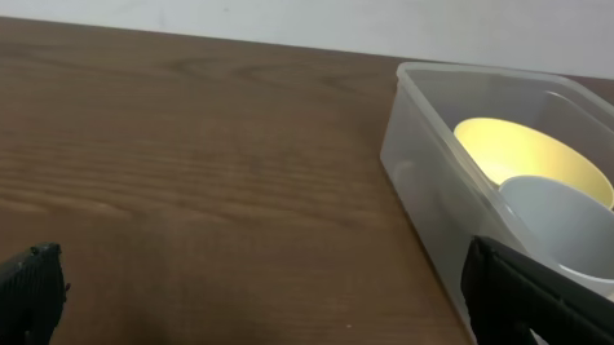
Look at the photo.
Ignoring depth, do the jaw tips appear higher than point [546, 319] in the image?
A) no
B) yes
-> B
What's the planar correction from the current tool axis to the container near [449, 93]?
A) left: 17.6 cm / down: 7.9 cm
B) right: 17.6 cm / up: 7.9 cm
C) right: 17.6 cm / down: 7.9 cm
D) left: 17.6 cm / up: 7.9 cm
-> C
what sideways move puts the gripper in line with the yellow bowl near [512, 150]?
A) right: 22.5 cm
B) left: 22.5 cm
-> A
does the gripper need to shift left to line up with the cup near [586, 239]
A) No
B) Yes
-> A
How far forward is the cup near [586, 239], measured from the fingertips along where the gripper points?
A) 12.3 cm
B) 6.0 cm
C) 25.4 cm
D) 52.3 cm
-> A
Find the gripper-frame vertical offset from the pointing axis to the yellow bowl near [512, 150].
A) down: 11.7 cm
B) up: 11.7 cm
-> A
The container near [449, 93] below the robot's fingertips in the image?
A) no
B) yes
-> A
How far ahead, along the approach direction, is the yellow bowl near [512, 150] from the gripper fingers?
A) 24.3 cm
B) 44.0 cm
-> A
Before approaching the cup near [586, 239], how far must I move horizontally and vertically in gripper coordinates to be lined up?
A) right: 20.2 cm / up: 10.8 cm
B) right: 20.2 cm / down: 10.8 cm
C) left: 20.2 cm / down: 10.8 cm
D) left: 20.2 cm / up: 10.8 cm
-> B
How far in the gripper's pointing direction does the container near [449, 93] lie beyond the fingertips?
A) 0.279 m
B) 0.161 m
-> A
